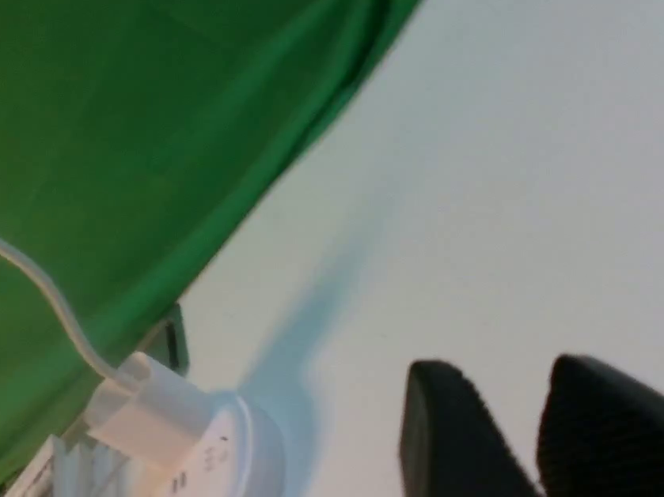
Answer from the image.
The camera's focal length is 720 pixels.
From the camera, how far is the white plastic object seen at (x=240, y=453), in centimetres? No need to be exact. 43 centimeters
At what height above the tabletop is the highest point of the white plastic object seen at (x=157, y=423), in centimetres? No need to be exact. 9 centimeters
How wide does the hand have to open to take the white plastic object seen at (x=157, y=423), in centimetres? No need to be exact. 8 centimeters
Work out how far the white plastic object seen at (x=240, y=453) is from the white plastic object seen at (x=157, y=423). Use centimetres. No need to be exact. 6 centimeters
